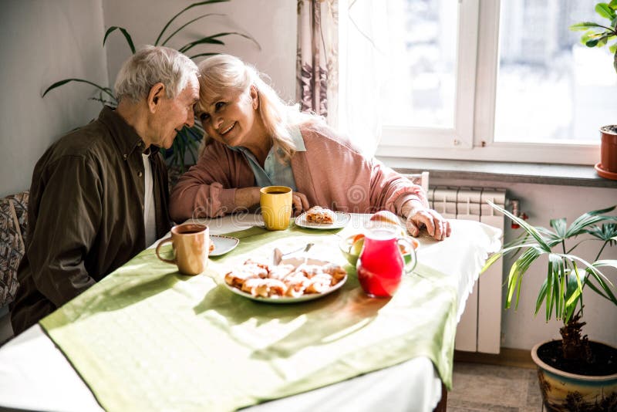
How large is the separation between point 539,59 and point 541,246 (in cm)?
91

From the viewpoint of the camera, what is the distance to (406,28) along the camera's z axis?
2764 mm

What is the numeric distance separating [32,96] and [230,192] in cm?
98

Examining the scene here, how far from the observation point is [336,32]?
2525mm

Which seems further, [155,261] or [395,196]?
[395,196]

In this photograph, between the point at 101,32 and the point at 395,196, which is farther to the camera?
the point at 101,32

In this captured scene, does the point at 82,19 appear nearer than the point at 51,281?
No

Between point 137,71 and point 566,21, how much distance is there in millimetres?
1766

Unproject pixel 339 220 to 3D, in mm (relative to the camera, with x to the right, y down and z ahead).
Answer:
(94, 43, 1891)

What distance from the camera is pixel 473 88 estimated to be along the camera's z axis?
8.95 ft

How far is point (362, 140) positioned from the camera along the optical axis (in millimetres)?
2627

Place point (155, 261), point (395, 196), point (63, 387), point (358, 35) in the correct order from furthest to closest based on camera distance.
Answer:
point (358, 35)
point (395, 196)
point (155, 261)
point (63, 387)

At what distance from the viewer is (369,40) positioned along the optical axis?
2523mm

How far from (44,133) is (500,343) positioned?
6.97 ft

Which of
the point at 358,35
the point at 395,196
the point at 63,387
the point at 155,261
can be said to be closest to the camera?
the point at 63,387

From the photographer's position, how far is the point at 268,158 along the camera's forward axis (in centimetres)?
212

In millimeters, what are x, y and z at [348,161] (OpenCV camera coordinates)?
(137, -151, 2127)

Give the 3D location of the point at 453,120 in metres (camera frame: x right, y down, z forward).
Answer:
(0.65, -0.38, 2.81)

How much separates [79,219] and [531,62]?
196cm

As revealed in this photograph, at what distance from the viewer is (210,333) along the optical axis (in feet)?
3.85

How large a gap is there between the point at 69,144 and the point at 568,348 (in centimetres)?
183

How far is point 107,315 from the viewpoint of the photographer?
49.9 inches

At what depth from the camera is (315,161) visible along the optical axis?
2.12m
